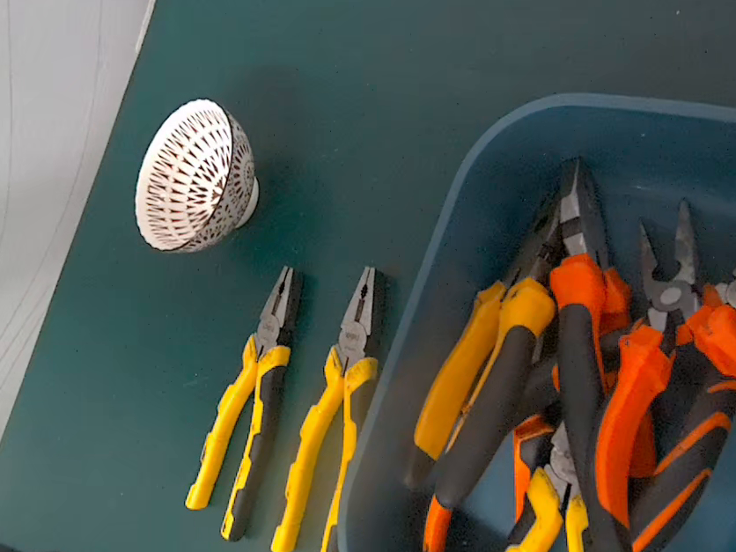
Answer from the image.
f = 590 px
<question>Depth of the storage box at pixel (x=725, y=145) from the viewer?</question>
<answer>24 cm</answer>
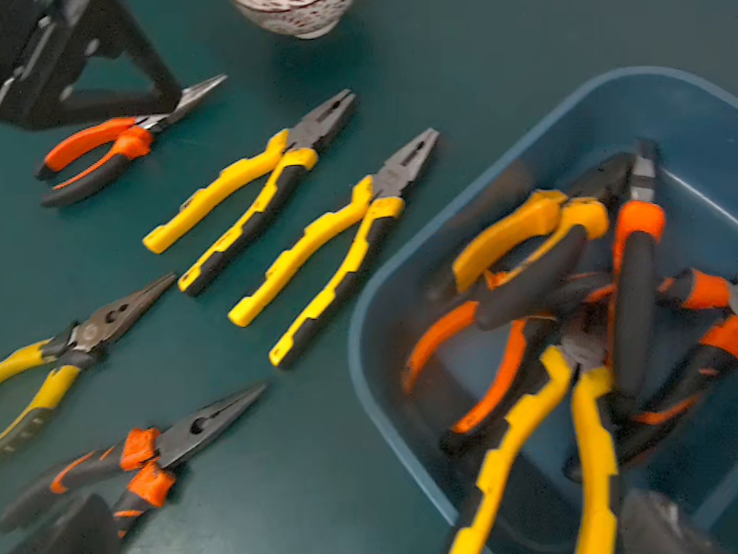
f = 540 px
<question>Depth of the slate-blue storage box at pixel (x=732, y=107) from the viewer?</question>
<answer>30 cm</answer>
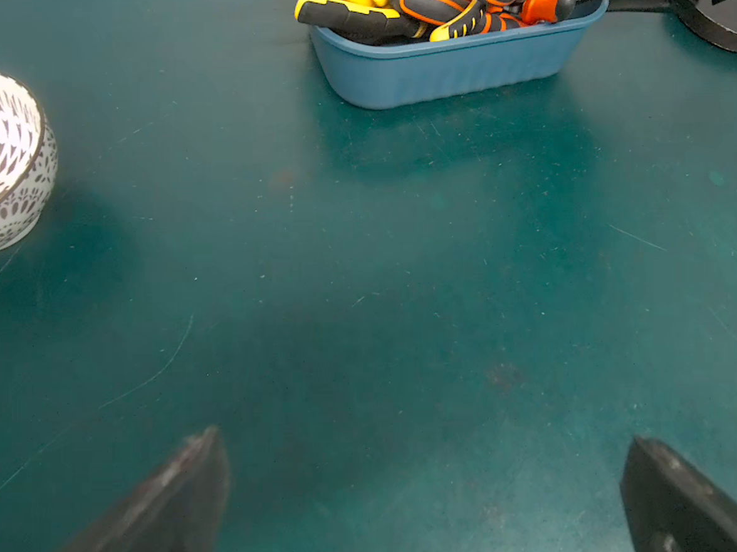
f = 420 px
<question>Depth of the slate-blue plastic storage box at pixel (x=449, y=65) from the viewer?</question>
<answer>29 cm</answer>
